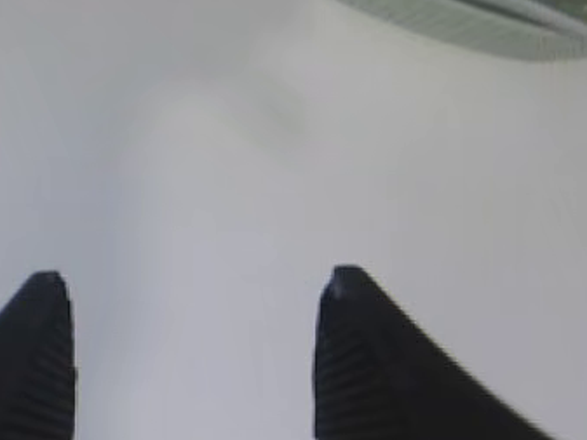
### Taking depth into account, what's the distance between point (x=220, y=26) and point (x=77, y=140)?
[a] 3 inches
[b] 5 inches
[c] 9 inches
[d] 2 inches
a

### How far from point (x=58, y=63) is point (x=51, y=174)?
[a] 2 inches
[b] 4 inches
a

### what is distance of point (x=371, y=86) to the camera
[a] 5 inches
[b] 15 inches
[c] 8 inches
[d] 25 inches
b

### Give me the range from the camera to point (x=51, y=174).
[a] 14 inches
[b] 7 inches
a

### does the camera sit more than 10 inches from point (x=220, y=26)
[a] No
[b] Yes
b

